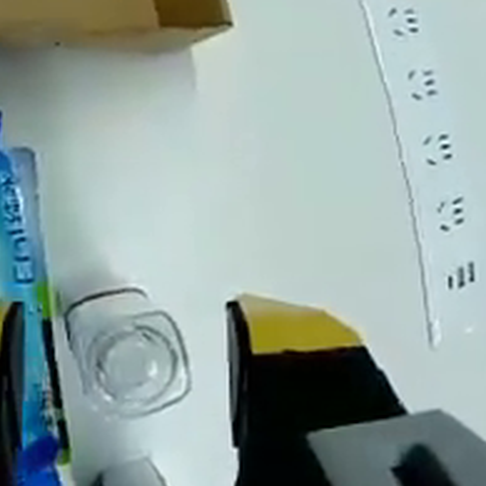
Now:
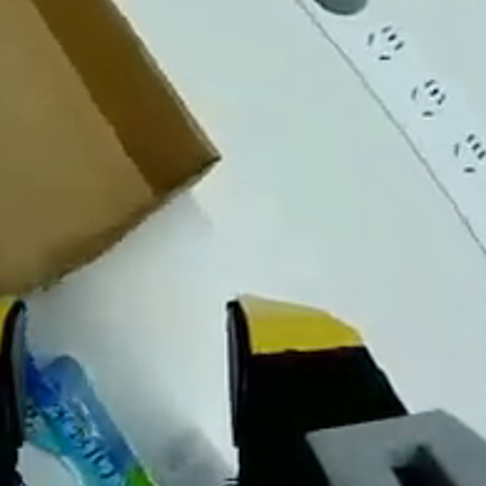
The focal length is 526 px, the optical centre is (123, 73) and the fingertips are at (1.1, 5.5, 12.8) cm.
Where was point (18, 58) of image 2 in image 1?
out of view
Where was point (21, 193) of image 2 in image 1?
out of view
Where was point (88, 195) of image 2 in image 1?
[102, 2]
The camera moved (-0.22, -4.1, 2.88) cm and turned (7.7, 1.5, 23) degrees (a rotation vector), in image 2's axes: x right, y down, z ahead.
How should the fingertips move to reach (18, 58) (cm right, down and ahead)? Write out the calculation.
Same point in image 1: out of view, so can't triangulate
Depth ≈ 24.5 cm
Right of the camera = (x - centre x) × depth / focal length = (18 - 123) × 24.5 / 526 = -4.9 cm
Down from the camera = (y - centre y) × depth / focal length = (58 - 73) × 24.5 / 526 = -0.7 cm
Offset = (right, down, depth) - fingertips = (-4.9, -0.7, 24.5) - (1.1, 5.5, 12.8) = (-6.0, -6.2, 11.7) cm
Is that point where the fingertips would close? no
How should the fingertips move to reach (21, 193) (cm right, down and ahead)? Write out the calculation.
Same point in image 1: out of view, so can't triangulate
Depth ≈ 20.1 cm
Right of the camera ≈ -4.1 cm
Down from the camera ≈ 4.7 cm
Offset = (right, down, depth) - fingertips = (-4.1, 4.7, 20.1) - (1.1, 5.5, 12.8) = (-5.2, -0.8, 7.3) cm
Is that point where the fingertips would close? no
